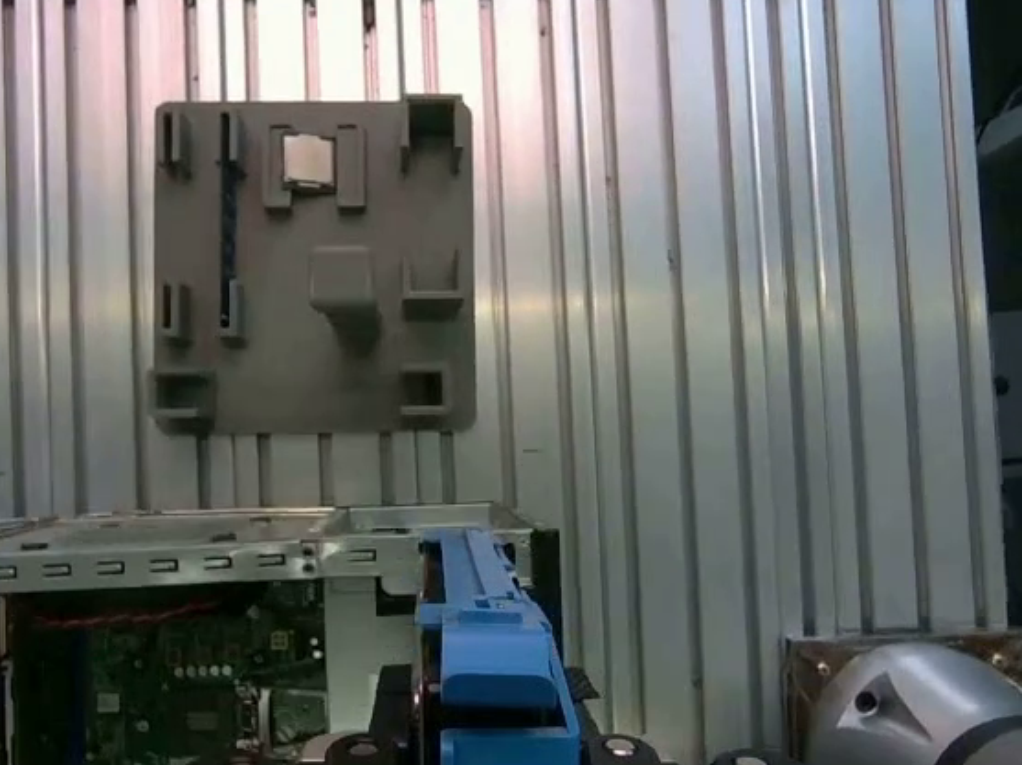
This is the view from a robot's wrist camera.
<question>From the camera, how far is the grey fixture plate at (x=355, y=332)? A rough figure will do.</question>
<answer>Estimated at 0.47 meters.</answer>
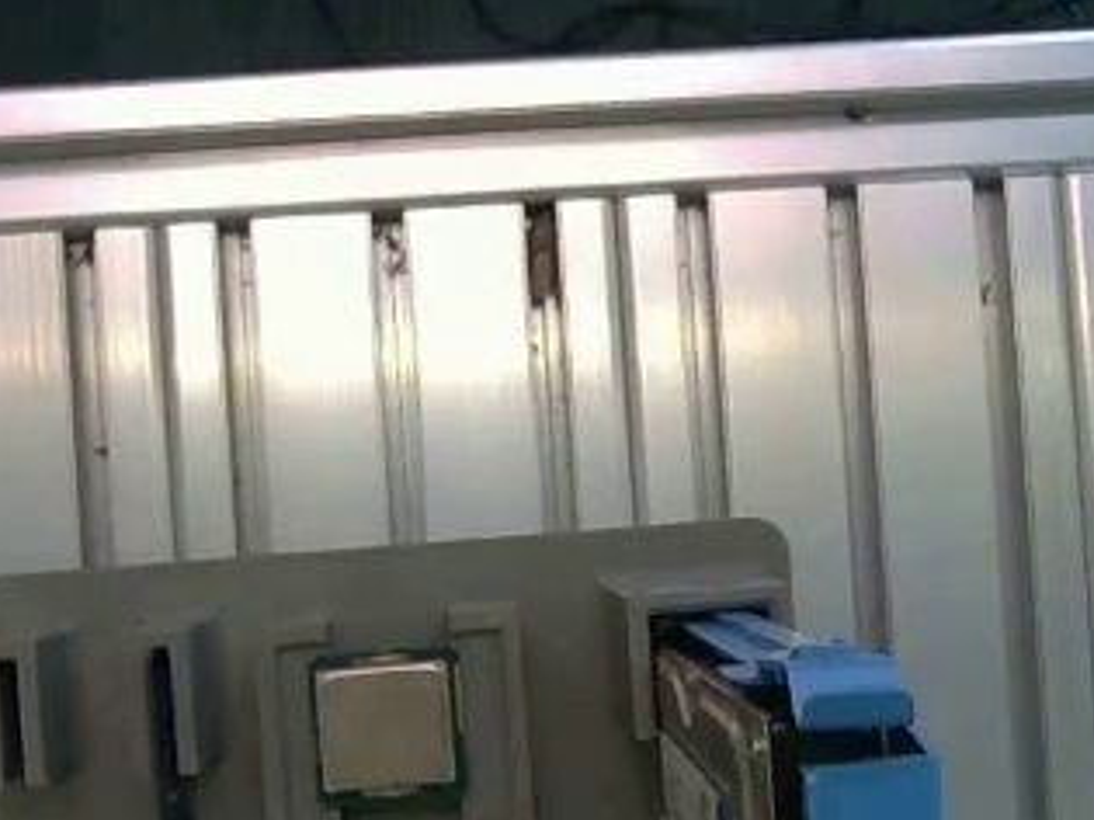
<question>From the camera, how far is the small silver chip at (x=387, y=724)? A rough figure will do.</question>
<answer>Estimated at 0.34 meters.</answer>
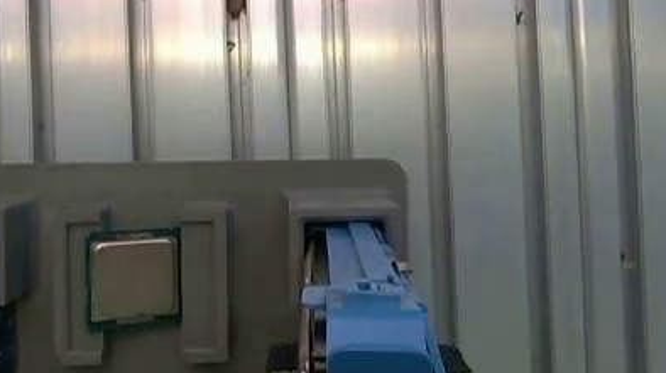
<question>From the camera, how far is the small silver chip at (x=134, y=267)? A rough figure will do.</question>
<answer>Estimated at 0.25 meters.</answer>
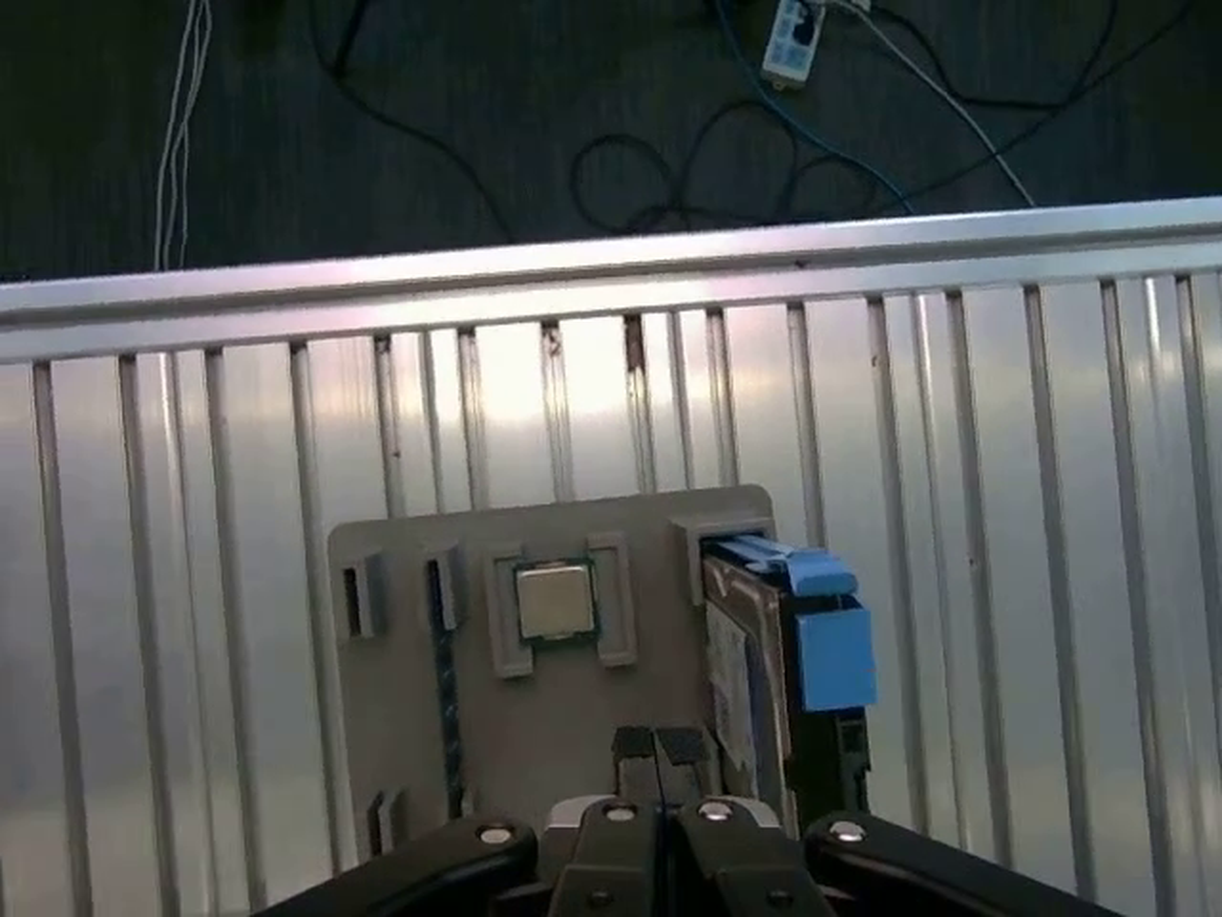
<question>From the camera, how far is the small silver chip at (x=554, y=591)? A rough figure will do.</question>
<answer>Estimated at 0.34 meters.</answer>
